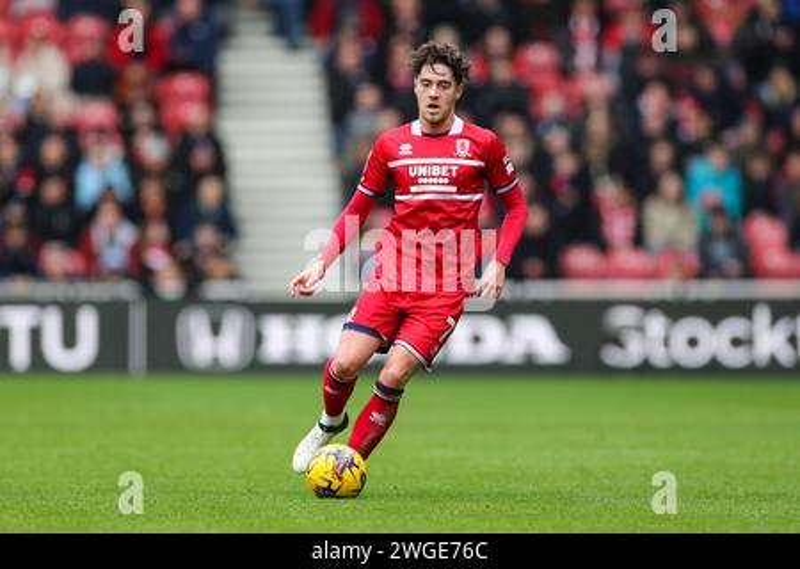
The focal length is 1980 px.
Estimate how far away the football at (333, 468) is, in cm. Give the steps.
Edge pixels: (306, 472), (366, 472)
Actual size ≈ 33.7 cm
Apparent size = 366 - 306 = 60 px
Depth = focal length * actual size / apparent size = 1980 * 33.7 / 60 = 1112.1 cm
